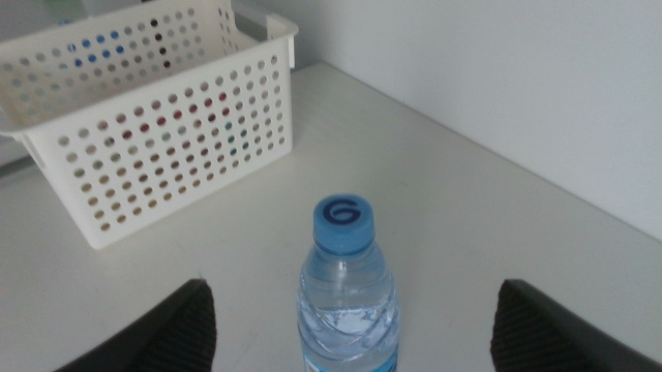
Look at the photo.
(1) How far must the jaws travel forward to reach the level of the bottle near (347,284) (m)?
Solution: Around 0.104 metres forward.
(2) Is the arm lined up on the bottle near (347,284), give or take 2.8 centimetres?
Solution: No.
